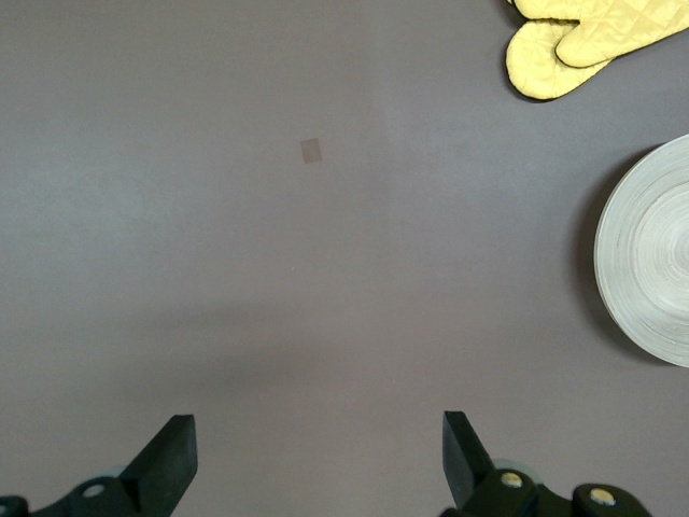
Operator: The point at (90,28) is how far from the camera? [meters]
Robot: 0.54
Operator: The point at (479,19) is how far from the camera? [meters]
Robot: 0.53
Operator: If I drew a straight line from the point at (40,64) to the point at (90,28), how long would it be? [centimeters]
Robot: 8
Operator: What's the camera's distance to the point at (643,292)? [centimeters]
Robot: 53
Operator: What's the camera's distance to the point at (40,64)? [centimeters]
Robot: 55
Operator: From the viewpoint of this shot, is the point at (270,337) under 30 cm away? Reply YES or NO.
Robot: NO.
